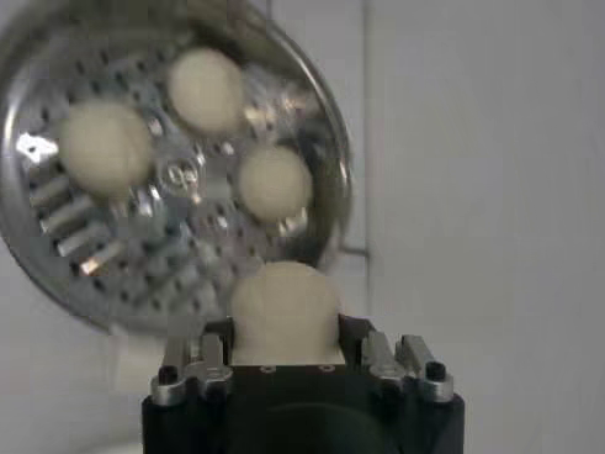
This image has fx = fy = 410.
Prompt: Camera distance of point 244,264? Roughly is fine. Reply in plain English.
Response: Along the camera's viewing axis, point 244,264 is 39 cm out.

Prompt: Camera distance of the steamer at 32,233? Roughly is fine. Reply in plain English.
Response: Along the camera's viewing axis, the steamer at 32,233 is 30 cm out.

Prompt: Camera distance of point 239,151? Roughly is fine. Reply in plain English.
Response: Along the camera's viewing axis, point 239,151 is 41 cm out.

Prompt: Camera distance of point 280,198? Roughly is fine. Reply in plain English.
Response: Along the camera's viewing axis, point 280,198 is 38 cm out.

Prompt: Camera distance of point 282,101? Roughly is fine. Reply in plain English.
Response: Along the camera's viewing axis, point 282,101 is 41 cm out.

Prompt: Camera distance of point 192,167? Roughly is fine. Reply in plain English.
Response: Along the camera's viewing axis, point 192,167 is 38 cm out.

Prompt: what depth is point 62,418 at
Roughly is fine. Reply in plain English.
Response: In this image, the depth of point 62,418 is roughly 40 cm.

